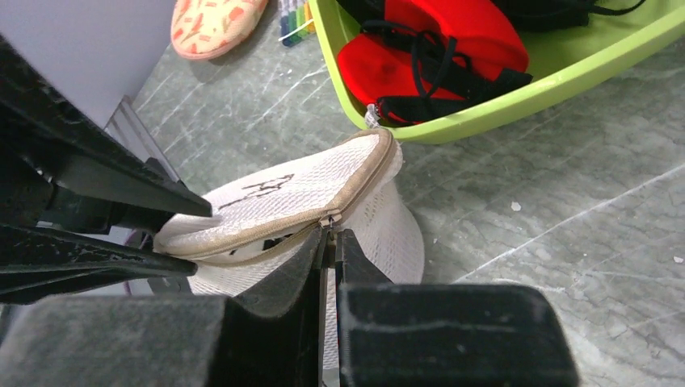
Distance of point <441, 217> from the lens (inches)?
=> 11.7 in
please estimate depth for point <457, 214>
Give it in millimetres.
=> 291 mm
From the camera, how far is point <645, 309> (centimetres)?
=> 21.8 cm
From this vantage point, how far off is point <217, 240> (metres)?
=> 0.160 m
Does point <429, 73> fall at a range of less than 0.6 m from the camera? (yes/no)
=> Yes
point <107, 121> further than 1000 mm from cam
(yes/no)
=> No
